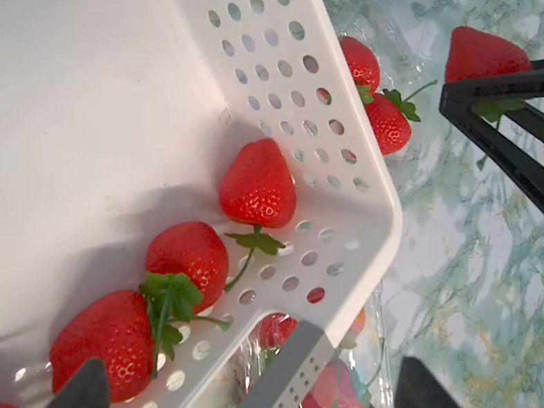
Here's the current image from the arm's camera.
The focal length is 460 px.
Query: What is the Euclidean distance between the spot at pixel (68, 13) and the spot at pixel (363, 240) (cm)? Reply in plain English.
Result: The straight-line distance between the spot at pixel (68, 13) and the spot at pixel (363, 240) is 16.4 cm.
Query: What is the Euclidean distance between the spot at pixel (361, 370) and the spot at pixel (126, 391) (cm)? Reply in plain English.
Result: The straight-line distance between the spot at pixel (361, 370) and the spot at pixel (126, 391) is 20.5 cm.
Query: What is the Euclidean distance between the spot at pixel (451, 361) and the spot at pixel (14, 364) (cm)? Reply in plain English.
Result: The straight-line distance between the spot at pixel (451, 361) and the spot at pixel (14, 364) is 36.1 cm.
Query: what depth is the spot at pixel (451, 361) at
(in cm) Reply in plain English.
Result: The image puts the spot at pixel (451, 361) at a depth of 44.0 cm.
Query: Camera-to-spot at pixel (233, 113) range (cm)? Reply in plain English.
Result: Seen from the camera, the spot at pixel (233, 113) lies at a depth of 25.3 cm.
Query: what is distance of the spot at pixel (361, 370) to the camera
(in cm) Reply in plain English.
Result: The image puts the spot at pixel (361, 370) at a depth of 35.7 cm.
Query: Find the distance between the spot at pixel (14, 364) and the camera. (in cm) Reply in plain English.
Result: Seen from the camera, the spot at pixel (14, 364) lies at a depth of 19.8 cm.
Query: Range to the spot at pixel (126, 391) (cm)? Reply in plain English.
Result: The distance from the camera to the spot at pixel (126, 391) is 19.6 cm.
